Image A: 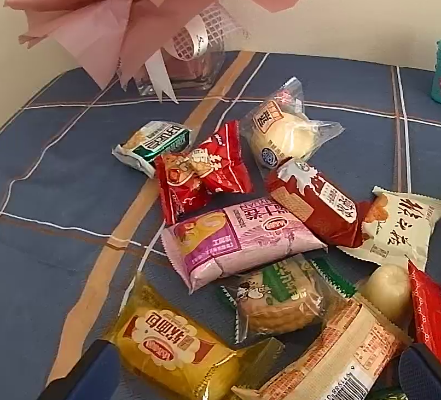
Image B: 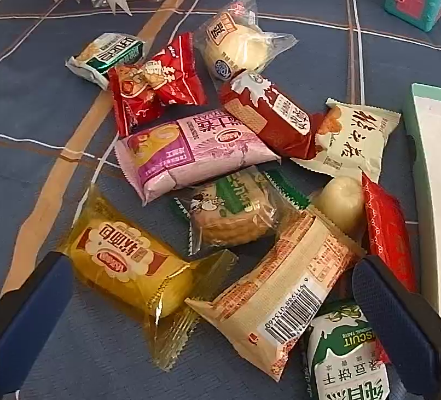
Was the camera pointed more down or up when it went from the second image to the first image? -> up
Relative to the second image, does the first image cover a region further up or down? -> up
